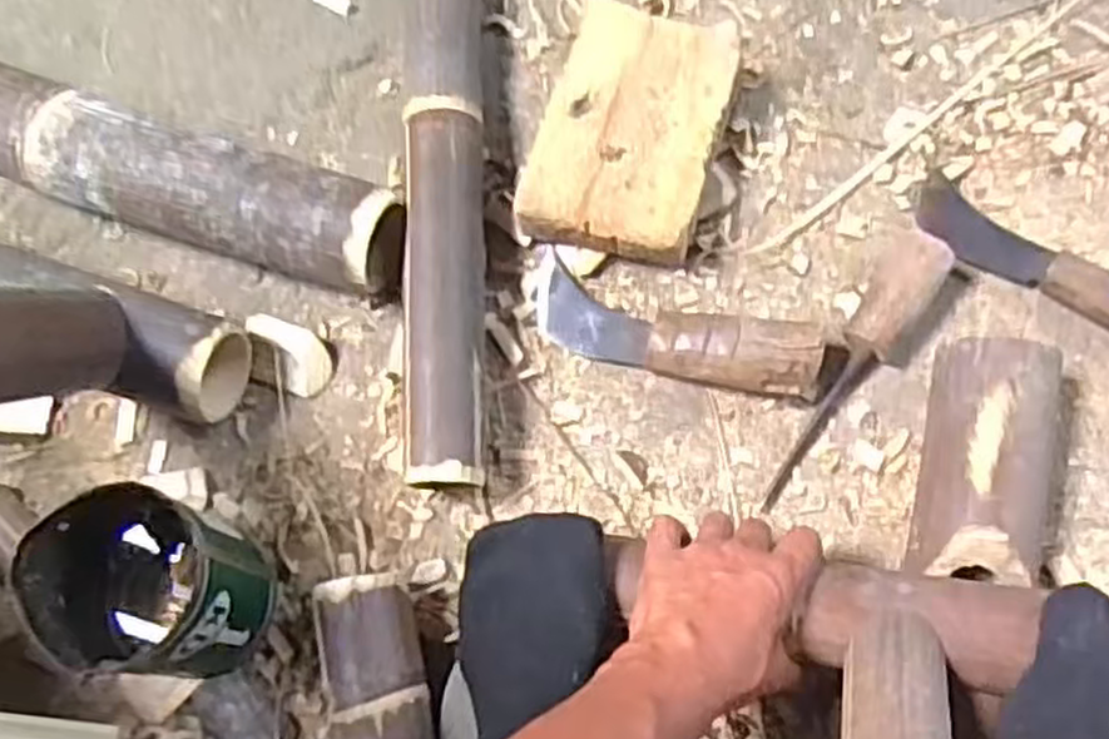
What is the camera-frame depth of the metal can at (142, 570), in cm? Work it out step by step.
Edge pixels: (8, 580), (276, 580)
Real size across the view: about 16.0 cm
Size in pixels = 276 - 8 = 268 px
Focal length: about 970 px
Depth = focal length * real size / size in pixels = 970 * 16.0 / 268 = 57.9 cm
